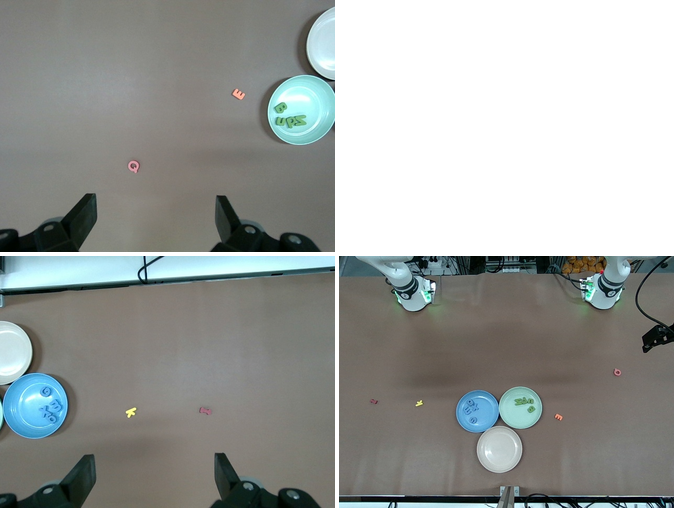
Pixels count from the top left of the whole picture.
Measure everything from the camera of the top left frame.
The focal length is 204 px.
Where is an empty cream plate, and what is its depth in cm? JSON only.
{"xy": [324, 42], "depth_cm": 57.1}
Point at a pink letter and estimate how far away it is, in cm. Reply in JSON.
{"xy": [133, 167], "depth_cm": 62.3}
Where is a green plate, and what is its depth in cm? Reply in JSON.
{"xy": [308, 99], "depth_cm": 59.1}
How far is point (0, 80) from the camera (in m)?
0.595
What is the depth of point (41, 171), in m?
0.629
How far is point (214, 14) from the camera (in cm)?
57.0
